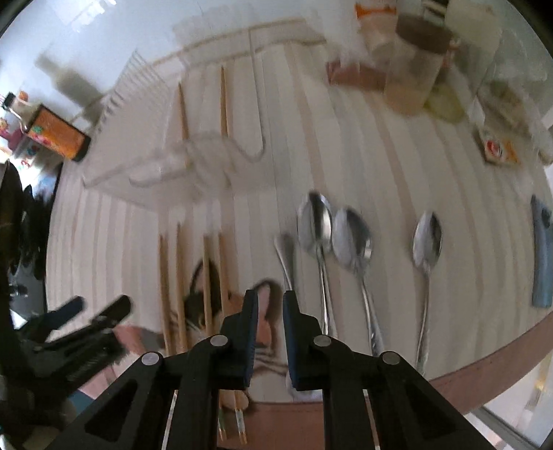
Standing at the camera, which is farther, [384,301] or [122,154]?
[122,154]

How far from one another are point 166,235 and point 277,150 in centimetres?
15.2

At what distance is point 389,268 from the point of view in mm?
184

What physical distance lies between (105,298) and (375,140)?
1.267ft

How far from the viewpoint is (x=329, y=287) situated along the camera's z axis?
0.620 ft

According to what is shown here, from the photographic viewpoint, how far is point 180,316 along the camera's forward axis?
20.1 cm

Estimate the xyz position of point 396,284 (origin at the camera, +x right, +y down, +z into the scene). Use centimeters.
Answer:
(11.0, 5.2, 17.9)

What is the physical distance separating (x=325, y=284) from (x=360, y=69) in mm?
253

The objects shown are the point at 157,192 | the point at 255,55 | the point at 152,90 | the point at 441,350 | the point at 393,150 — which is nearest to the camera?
the point at 441,350

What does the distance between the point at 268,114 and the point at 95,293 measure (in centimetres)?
33.4

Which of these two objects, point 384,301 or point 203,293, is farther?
point 203,293

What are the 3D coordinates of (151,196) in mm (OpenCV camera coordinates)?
(-154, -38, 246)

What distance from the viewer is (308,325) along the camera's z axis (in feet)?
0.283

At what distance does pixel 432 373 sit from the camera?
0.147 metres

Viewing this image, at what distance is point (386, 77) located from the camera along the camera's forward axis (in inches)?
8.01

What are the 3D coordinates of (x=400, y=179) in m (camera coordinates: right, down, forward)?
(0.125, -0.048, 0.201)

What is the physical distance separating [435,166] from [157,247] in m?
0.323

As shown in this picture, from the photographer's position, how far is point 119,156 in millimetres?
281

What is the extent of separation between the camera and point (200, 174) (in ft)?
0.778

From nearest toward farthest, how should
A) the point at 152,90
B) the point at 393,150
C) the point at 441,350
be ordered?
the point at 441,350 < the point at 393,150 < the point at 152,90

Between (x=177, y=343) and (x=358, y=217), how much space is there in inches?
8.63

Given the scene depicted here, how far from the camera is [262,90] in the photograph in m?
0.256

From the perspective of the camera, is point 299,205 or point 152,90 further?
point 152,90
